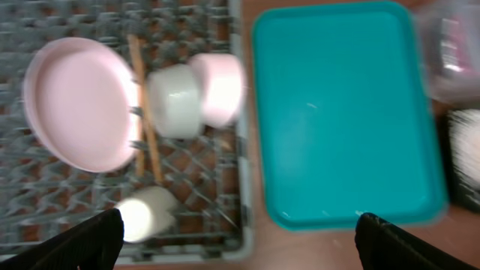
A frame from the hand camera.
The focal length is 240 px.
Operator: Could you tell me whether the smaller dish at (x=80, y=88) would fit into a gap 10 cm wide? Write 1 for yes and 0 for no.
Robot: 0
